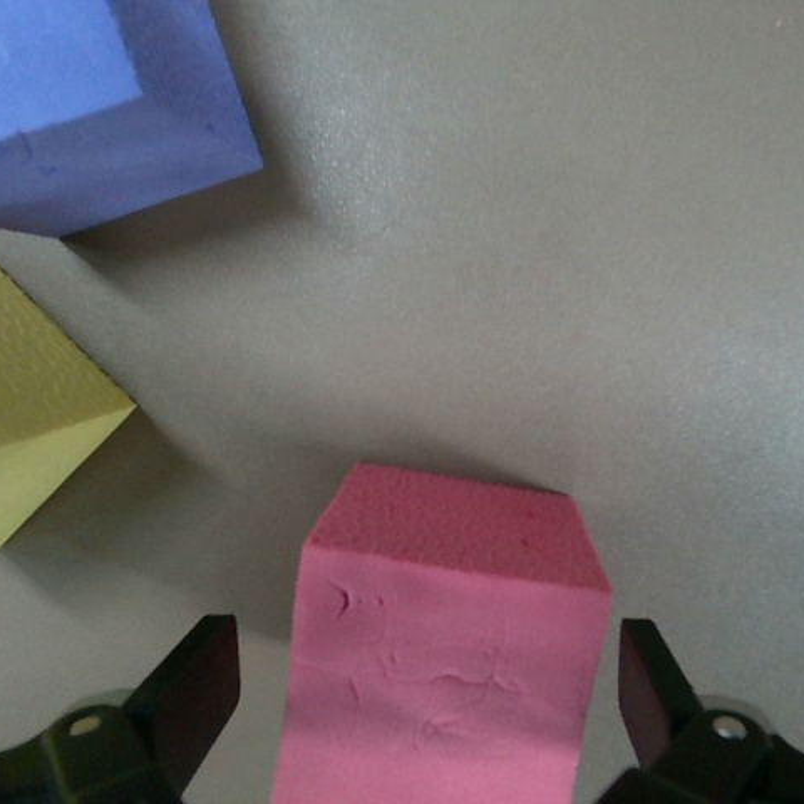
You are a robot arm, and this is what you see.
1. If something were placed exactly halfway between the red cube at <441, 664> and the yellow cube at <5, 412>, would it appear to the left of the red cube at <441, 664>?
yes
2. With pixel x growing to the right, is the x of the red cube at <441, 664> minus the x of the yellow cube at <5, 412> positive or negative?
positive
